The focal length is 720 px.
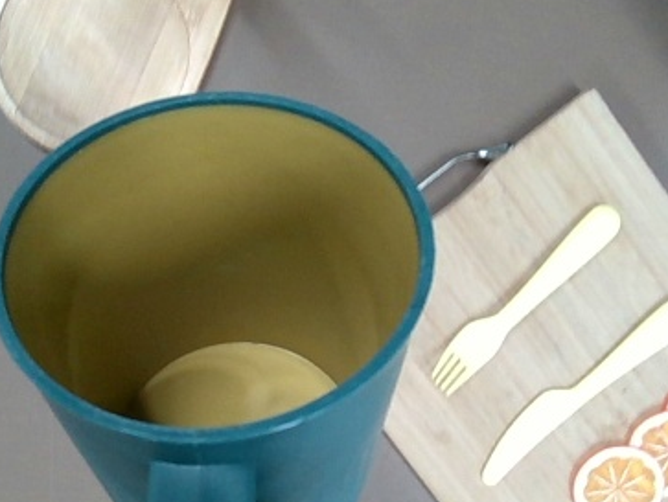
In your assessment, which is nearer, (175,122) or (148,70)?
(175,122)

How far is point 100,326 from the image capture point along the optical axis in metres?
0.17

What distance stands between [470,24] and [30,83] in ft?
0.94

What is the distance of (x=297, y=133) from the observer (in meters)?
0.15

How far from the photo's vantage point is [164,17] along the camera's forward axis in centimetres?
45.5

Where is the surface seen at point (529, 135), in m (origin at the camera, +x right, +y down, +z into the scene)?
(0.124, -0.073, 0.486)

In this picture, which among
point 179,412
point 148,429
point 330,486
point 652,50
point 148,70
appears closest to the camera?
point 148,429

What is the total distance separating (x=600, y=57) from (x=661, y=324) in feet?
0.59

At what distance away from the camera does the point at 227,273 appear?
0.604 feet

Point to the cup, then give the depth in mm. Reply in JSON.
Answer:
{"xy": [219, 308], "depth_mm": 195}

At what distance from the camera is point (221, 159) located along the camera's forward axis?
6.24 inches

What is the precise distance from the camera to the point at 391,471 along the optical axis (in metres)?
0.47

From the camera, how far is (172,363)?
0.670 feet

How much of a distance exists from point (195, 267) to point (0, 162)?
0.32m

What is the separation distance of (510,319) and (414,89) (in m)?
0.16

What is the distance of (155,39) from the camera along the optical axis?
17.83 inches

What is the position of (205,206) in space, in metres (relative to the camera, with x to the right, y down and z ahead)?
(-0.030, -0.010, 0.167)

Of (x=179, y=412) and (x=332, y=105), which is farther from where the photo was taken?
(x=332, y=105)
